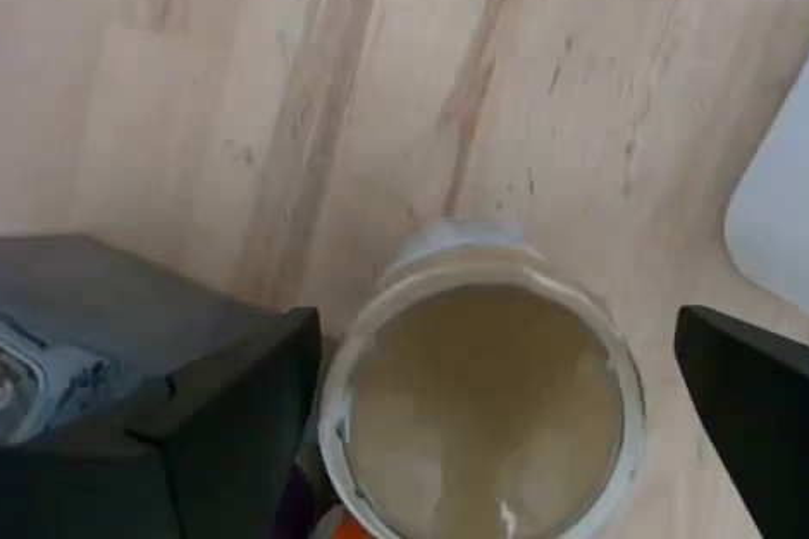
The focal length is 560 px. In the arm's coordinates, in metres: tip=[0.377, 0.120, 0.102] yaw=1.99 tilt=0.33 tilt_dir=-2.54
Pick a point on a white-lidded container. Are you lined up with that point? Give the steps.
White-lidded container: pixel (465, 262)
Spot straight below the gripper: (496, 327)
Error right in the picture ~ -0.006 m
Error up in the picture ~ 0.014 m
Picture right, in the arm's axes = (cos(yaw), sin(yaw)) = (cos(1.99), sin(1.99)) = (-0.407, 0.913)
Picture up, in the arm's axes = (-sin(yaw), cos(yaw)) = (-0.913, -0.407)
Move = error right * picture right + error up * picture up = -0.006 * (-0.407, 0.913) + 0.014 * (-0.913, -0.407) = (-0.010, -0.011) m
Target = tip + move = (0.377, 0.120) + (-0.010, -0.011) = (0.367, 0.109) m
Length of the move = sqrt((-0.010)**2 + (-0.011)**2) = 0.015 m
Lined up (within 0.02 m)? 0.015 < 0.02, so yes
